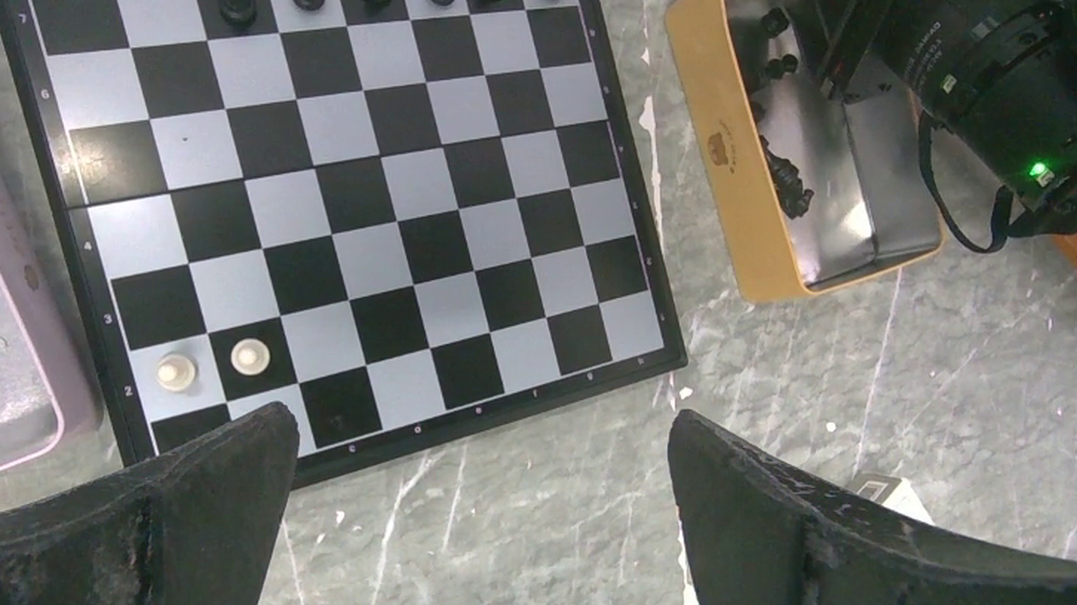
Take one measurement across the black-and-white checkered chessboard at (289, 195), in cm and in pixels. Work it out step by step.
Physical size ≈ 27.9 cm
Endpoints: (68, 252), (625, 111)
Size in the image = √((625 − 68)² + (252 − 111)²) = 575 px
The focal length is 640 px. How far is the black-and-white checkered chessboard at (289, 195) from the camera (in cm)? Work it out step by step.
Distance from the camera = focal length × physical size / size in the image = 640 × 27.9 / 575 = 31.1 cm
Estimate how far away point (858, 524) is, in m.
0.08
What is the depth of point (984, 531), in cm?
45.4
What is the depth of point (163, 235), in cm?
27.8
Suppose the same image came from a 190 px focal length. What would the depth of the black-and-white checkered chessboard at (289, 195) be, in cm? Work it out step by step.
Distance from the camera = focal length × physical size / size in the image = 190 × 27.9 / 575 = 9.2 cm
